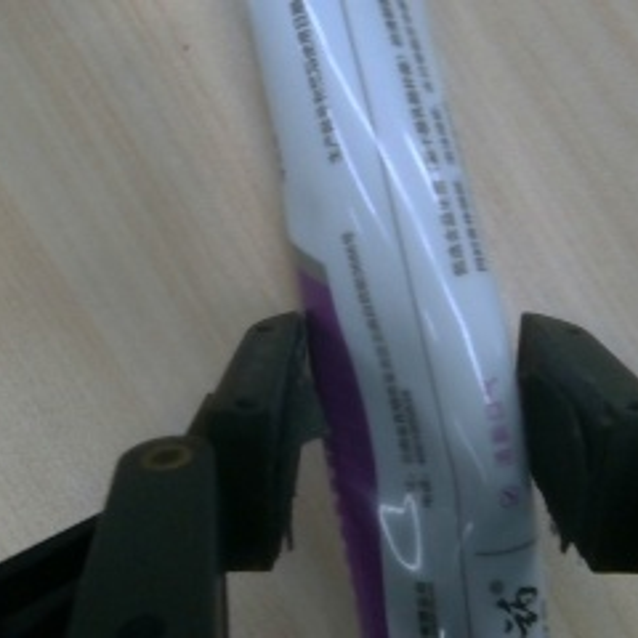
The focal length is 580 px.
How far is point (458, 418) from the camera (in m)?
0.093
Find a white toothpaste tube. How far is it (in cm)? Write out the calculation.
Pixel: (410, 349)
Opposite edges: (312, 333), (498, 300)
Apparent span = sqrt((498 - 312)^2 + (333 - 300)^2) = 189 px
Physical span: about 3.1 cm
Distance = focal length * physical span / apparent span = 580 * 3.1 / 189 = 9.5 cm
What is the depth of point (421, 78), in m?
0.098
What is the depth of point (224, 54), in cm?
11.9
